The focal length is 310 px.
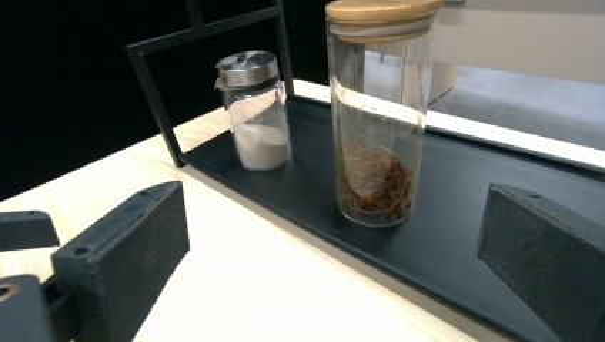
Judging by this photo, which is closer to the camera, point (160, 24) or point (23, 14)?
point (23, 14)

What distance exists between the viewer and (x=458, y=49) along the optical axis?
141.3cm

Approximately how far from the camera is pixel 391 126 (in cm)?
19.6

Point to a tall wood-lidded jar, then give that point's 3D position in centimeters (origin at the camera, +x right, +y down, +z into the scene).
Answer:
[375, 128], at (4.7, -2.7, 19.8)

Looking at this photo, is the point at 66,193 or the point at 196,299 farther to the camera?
the point at 66,193

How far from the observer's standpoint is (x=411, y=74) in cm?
18.1

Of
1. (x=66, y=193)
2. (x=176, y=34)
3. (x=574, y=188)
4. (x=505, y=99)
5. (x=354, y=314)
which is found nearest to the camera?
(x=354, y=314)

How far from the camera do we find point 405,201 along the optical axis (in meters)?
0.237

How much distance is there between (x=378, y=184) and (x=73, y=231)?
0.280 m

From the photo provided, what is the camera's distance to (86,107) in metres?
0.734

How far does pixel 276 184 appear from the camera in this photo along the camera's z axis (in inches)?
11.98

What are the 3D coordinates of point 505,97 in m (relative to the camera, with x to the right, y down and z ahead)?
(1.276, -0.461, 1.928)

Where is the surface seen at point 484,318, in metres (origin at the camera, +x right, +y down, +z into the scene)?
(0.104, 0.085, 0.176)

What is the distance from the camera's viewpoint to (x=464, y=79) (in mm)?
2207

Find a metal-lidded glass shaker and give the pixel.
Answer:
(254, 110)

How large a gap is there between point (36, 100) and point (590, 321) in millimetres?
881

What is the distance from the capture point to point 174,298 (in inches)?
8.64

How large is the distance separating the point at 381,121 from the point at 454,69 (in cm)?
215.1

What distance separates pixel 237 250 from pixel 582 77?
4.925 feet
